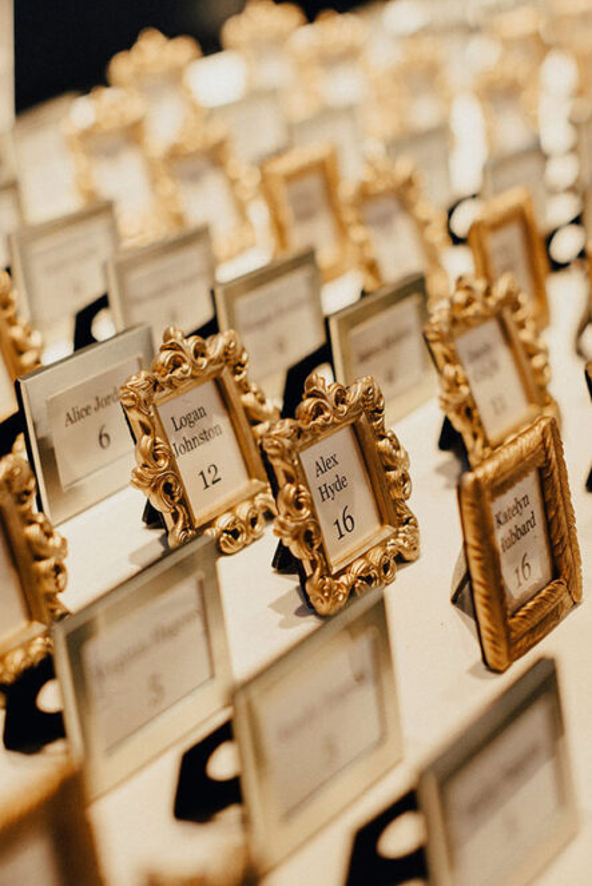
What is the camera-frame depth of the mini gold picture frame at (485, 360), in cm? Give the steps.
Edges: (461, 276), (495, 450)
True size across the view ≈ 8.5 cm
Size in the image = √((495 − 461)² + (450 − 276)²) = 177 px
Focal length ≈ 2110 px
Distance = focal length × true size / size in the image = 2110 × 8.5 / 177 = 101.3 cm
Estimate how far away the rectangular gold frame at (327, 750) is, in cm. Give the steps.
Edges: (380, 589), (262, 875)
True size across the view ≈ 11.2 cm
Size in the image = √((380 − 262)² + (875 − 589)²) = 309 px
Distance = focal length × true size / size in the image = 2110 × 11.2 / 309 = 76.5 cm
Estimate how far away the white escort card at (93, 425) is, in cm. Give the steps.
Edges: (147, 326), (55, 525)
True size across the view ≈ 10.2 cm
Size in the image = √((147 − 55)² + (525 − 326)²) = 219 px
Distance = focal length × true size / size in the image = 2110 × 10.2 / 219 = 98.3 cm
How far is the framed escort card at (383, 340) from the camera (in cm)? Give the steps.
Edges: (392, 285), (391, 425)
True size across the view ≈ 7.1 cm
Size in the image = √((392 − 391)² + (425 − 285)²) = 140 px
Distance = focal length × true size / size in the image = 2110 × 7.1 / 140 = 107.0 cm
